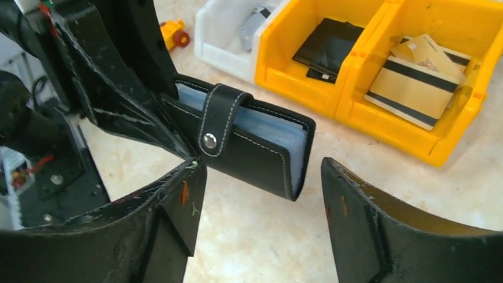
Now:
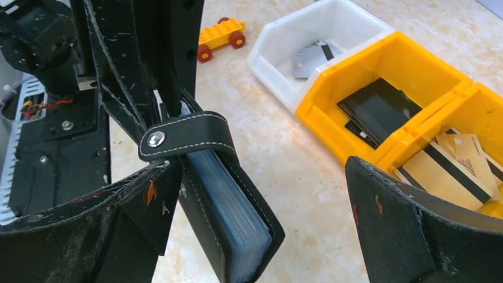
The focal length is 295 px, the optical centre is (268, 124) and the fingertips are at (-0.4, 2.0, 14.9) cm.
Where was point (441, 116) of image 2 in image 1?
[383, 28]
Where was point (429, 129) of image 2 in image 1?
[375, 45]
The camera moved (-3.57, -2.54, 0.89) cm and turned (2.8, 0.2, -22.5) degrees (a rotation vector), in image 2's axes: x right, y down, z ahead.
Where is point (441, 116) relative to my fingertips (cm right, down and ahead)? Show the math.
In image 1: (383, 28)
Lens distortion: small
With the camera's turn undone = (383, 28) rotated by (-2.8, -0.2, 22.5) degrees = (405, 94)
Parallax in x = 405 - 441 = -36 px
Pixels from centre = 405 - 268 = 137 px
Depth = (focal length · move right - pixels from centre · move ahead) / parallax = (295 · (-3.57) - 137 · 0.89) / (-36) = (-1053.15 - 121.93) / (-36) = -1175.08 / (-36) = 32.6 cm
Right of the camera = (x - centre x) · depth / focal length = (441 - 268) · 32.6 / 295 = 19.1 cm
Down from the camera = (y - centre y) · depth / focal length = (116 - 124) · 32.6 / 295 = -0.9 cm
From the fingertips = (right, down, depth) - fingertips = (19.1, -0.9, 32.6) - (-0.4, 2.0, 14.9) = (19.5, -2.9, 17.7) cm
Is that point where the fingertips would close? no
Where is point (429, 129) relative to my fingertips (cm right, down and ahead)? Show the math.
In image 1: (375, 45)
Lens distortion: small
With the camera's turn undone = (375, 45) rotated by (-2.8, -0.2, 22.5) degrees = (392, 106)
Parallax in x = 392 - 429 = -37 px
Pixels from centre = 392 - 268 = 124 px
Depth = (focal length · move right - pixels from centre · move ahead) / parallax = (295 · (-3.57) - 124 · 0.89) / (-37) = (-1053.15 - 110.36) / (-37) = -1163.51 / (-37) = 31.4 cm
Right of the camera ≈ 17.3 cm
Down from the camera ≈ 0.5 cm
From the fingertips = (right, down, depth) - fingertips = (17.3, 0.5, 31.4) - (-0.4, 2.0, 14.9) = (17.7, -1.5, 16.5) cm
Is that point where the fingertips would close? no
